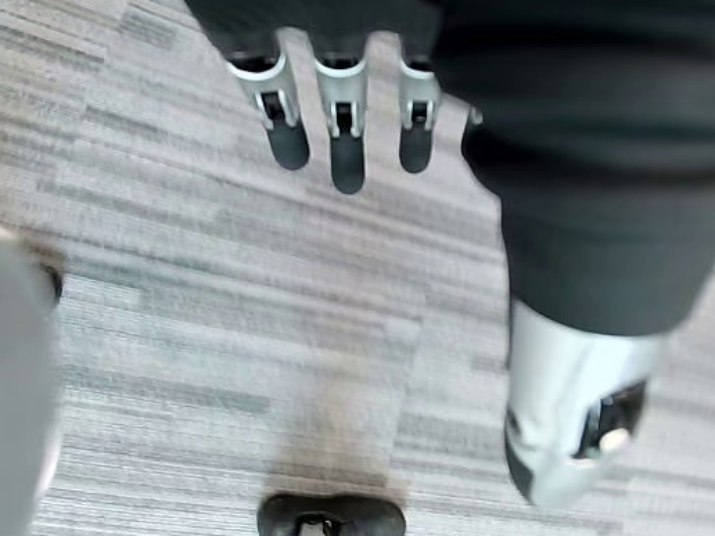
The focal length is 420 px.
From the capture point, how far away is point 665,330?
95mm

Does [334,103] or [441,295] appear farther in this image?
[441,295]

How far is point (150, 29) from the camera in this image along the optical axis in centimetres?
55.7

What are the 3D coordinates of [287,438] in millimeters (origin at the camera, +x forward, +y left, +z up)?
(579, 90, -226)

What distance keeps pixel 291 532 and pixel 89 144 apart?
54.7cm

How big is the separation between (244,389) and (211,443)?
7.6cm

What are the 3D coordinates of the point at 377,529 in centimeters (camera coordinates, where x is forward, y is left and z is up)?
(58.1, -2.9, -35.2)

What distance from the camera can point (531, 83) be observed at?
0.064m

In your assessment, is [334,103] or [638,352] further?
[334,103]

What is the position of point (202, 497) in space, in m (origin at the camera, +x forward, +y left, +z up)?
(0.563, 0.192, -0.290)

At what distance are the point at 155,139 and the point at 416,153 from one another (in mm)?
491

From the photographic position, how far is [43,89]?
538 millimetres

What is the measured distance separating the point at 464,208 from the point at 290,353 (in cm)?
33.0

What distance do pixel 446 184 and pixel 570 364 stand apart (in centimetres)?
54.7

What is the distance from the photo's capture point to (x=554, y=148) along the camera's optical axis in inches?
2.79

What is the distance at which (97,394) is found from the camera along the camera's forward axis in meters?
0.546

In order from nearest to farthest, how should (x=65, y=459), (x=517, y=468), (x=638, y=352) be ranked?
(x=638, y=352)
(x=517, y=468)
(x=65, y=459)

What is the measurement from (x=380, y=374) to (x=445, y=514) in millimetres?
228

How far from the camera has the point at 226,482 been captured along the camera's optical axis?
0.567 meters

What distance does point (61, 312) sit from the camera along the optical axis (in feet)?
1.776

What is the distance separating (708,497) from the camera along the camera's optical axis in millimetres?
709

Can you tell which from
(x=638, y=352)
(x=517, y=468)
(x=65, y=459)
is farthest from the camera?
(x=65, y=459)
